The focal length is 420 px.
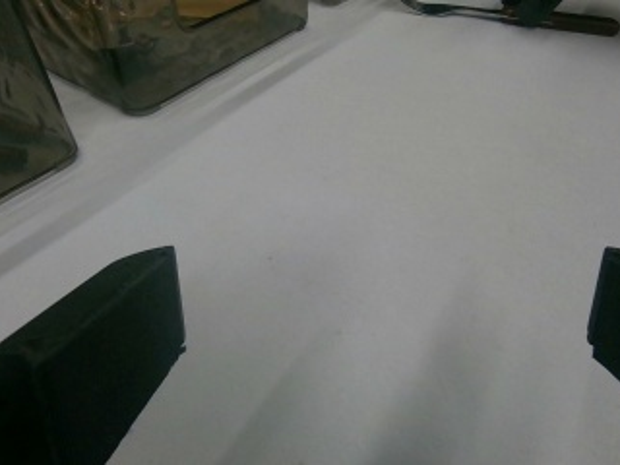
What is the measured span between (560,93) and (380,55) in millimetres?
120

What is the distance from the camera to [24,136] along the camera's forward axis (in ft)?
0.553

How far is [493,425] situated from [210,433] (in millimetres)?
83

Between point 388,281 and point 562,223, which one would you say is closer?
point 388,281

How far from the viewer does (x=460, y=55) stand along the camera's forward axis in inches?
11.10

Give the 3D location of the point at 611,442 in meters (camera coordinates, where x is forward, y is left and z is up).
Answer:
(0.120, -0.092, -0.065)

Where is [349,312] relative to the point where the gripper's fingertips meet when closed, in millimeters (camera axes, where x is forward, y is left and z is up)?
(35, 6, -21)

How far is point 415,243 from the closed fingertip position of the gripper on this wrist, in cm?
6.2

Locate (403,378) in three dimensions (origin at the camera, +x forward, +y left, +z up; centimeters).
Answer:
(13.2, -3.0, -4.7)

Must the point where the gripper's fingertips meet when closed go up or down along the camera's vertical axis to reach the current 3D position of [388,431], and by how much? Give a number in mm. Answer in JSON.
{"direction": "down", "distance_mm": 51}

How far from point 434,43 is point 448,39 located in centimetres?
1.4

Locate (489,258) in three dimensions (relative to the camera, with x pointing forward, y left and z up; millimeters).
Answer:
(166, -73, -11)

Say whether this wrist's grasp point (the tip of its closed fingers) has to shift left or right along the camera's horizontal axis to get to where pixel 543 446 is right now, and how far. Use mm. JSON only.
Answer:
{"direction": "right", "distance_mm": 50}

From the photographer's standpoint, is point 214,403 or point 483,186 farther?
point 483,186

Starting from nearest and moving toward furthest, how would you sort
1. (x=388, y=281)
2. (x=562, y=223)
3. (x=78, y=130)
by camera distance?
(x=388, y=281)
(x=562, y=223)
(x=78, y=130)

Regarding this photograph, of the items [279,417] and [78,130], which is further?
[78,130]

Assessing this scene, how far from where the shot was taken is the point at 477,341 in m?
0.141

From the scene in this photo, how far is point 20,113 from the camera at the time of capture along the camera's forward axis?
16.4 centimetres

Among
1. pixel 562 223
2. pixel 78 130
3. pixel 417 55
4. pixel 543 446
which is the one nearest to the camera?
pixel 543 446

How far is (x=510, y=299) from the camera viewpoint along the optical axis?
0.153 metres

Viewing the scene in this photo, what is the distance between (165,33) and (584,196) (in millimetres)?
213

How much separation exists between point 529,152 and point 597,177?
36mm

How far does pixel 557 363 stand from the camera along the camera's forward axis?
0.137m

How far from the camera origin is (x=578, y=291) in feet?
0.515

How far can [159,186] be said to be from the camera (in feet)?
0.599

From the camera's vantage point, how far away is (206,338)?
0.139 m

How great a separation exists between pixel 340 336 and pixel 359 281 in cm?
2.4
